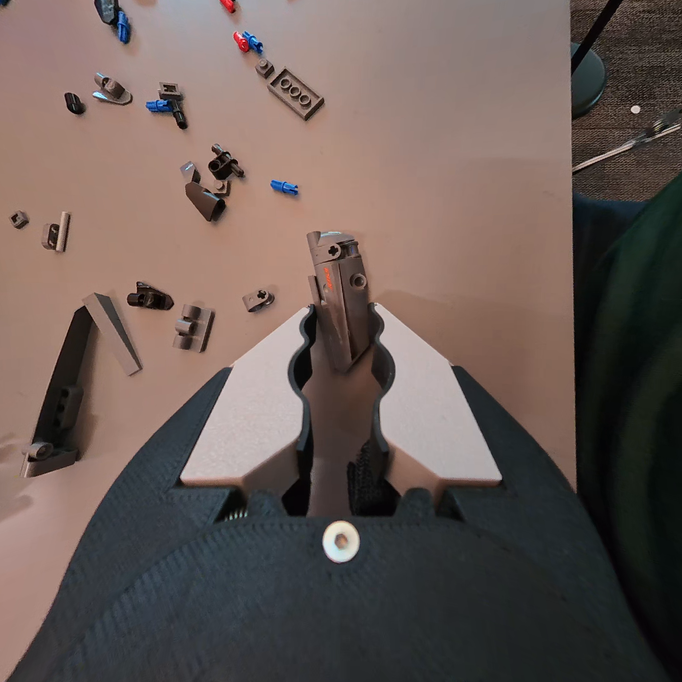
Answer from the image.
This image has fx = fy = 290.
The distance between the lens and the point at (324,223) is 16cm.
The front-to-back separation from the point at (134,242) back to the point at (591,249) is 6cm.
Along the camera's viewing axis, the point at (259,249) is 16cm out.
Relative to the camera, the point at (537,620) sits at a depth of 4cm.
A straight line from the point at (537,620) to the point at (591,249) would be 28cm long.
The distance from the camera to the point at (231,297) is 16cm.
